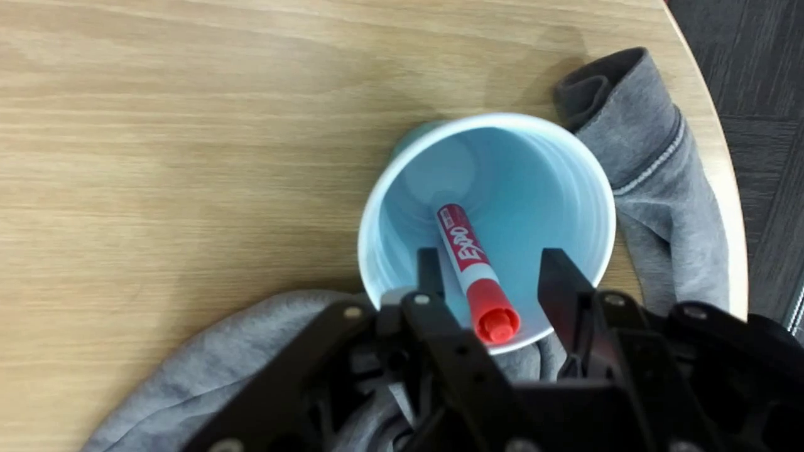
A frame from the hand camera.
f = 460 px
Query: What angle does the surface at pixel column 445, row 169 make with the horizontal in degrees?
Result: 2 degrees
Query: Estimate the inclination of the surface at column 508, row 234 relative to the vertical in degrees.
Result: 9 degrees
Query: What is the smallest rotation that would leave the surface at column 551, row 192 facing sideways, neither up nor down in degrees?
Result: 7 degrees
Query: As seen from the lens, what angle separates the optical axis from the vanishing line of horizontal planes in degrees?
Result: 70 degrees
